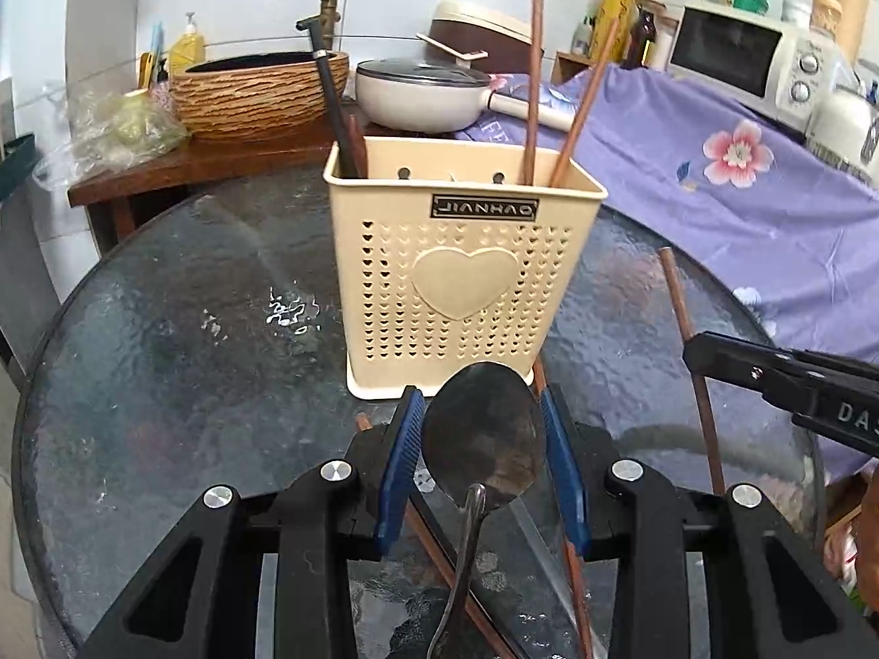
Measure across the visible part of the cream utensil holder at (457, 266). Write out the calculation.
Physical size: about 12.9 cm
Opposite edges: (338, 271), (579, 254)
Apparent size = sqrt((579 - 338)^2 + (271 - 254)^2) = 242 px
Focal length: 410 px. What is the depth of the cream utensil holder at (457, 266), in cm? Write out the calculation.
Distance from the camera = focal length * physical size / apparent size = 410 * 12.9 / 242 = 21.9 cm
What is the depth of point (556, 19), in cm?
108.7
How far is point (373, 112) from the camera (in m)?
0.712
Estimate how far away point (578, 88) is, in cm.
101.7
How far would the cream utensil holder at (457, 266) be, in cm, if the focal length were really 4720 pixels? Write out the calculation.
Distance from the camera = focal length * physical size / apparent size = 4720 * 12.9 / 242 = 251.6 cm
